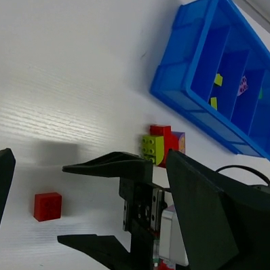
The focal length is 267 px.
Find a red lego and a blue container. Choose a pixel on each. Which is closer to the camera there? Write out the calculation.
Red lego: at (47, 206), depth ~ 34.6 cm
Blue container: at (173, 84), depth ~ 42.3 cm
Comparison: 34.6 < 42.3
Closer to the camera: red lego
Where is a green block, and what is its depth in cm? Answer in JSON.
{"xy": [159, 143], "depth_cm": 44.6}
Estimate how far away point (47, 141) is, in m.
0.364
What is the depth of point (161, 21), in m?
0.479
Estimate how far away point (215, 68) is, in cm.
47.9
